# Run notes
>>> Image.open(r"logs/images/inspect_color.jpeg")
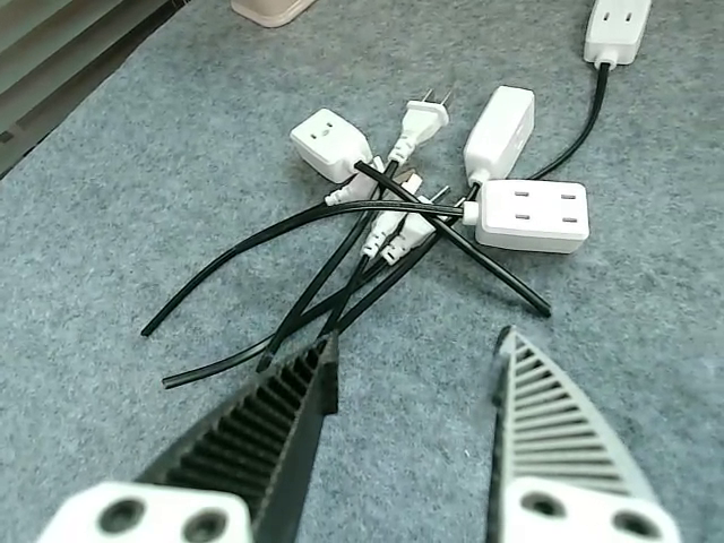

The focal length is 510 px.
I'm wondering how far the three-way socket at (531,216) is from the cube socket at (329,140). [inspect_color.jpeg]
4.8 inches
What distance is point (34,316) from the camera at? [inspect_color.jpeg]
12.5 inches
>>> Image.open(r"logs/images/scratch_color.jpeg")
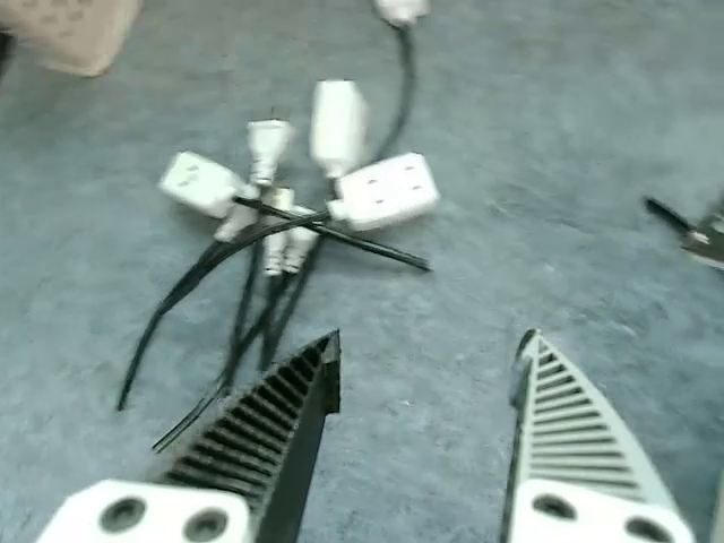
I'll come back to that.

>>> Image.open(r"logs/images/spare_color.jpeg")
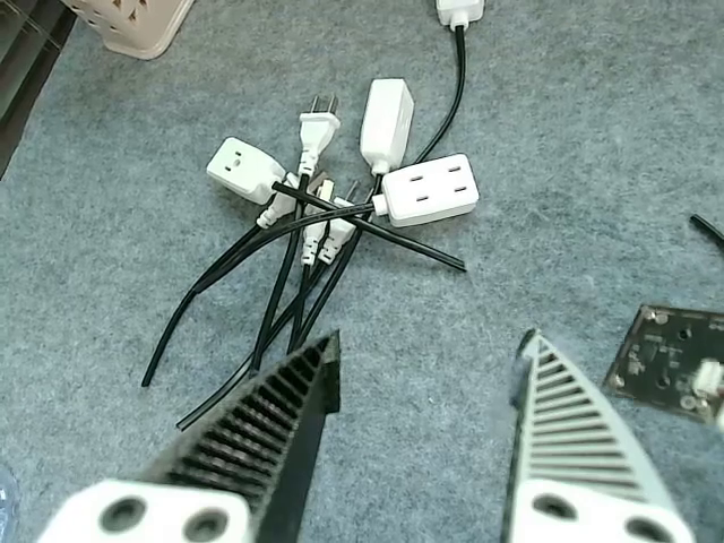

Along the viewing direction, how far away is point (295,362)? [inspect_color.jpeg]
4.6 inches
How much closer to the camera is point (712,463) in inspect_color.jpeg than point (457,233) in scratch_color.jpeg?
3.2 inches
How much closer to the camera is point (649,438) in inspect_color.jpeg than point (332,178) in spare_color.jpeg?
4.6 inches
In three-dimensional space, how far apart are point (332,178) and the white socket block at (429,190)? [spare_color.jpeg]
3.0 inches
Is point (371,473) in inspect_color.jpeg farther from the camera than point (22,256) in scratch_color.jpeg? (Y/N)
N
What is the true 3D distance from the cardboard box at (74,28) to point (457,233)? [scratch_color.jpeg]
12.4 inches
